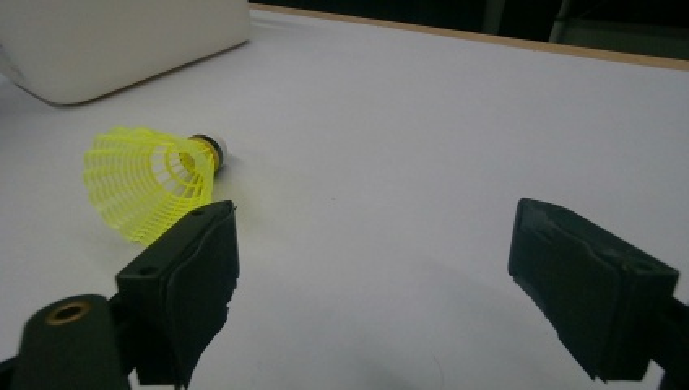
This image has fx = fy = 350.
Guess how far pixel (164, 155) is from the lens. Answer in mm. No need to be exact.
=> 198
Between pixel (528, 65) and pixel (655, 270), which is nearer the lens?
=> pixel (655, 270)
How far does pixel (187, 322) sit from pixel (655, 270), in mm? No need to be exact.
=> 87
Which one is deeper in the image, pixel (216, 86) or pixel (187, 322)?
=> pixel (216, 86)
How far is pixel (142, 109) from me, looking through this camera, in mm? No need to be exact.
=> 313
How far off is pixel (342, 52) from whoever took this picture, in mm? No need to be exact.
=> 406
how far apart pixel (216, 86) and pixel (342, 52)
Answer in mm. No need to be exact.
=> 149
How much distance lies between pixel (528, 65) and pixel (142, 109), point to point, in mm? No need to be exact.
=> 374
